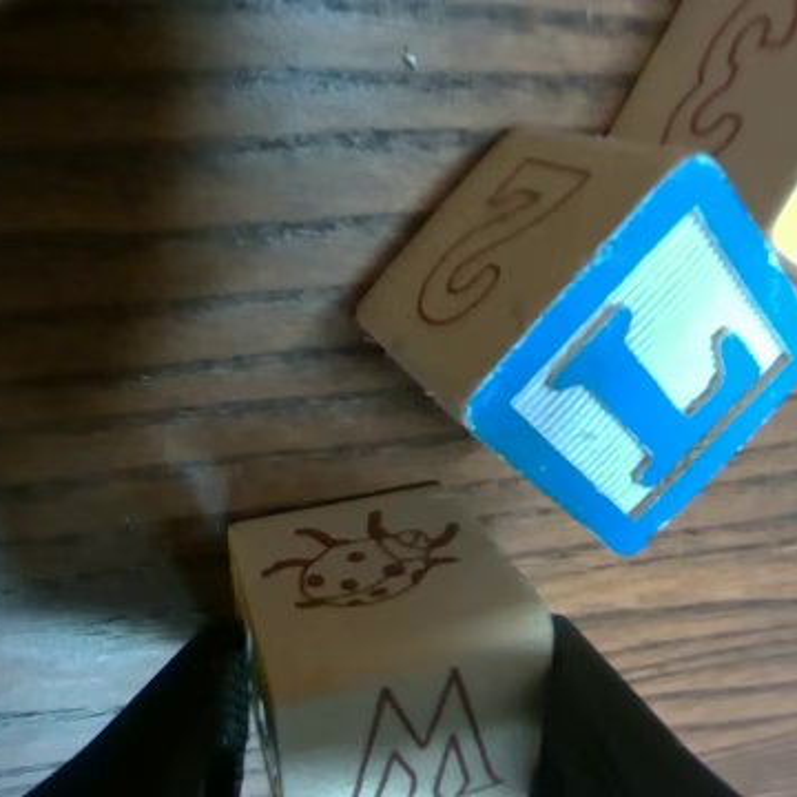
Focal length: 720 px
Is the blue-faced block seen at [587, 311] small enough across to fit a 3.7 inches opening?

Yep

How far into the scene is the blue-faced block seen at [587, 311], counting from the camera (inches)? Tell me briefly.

2.4 inches.

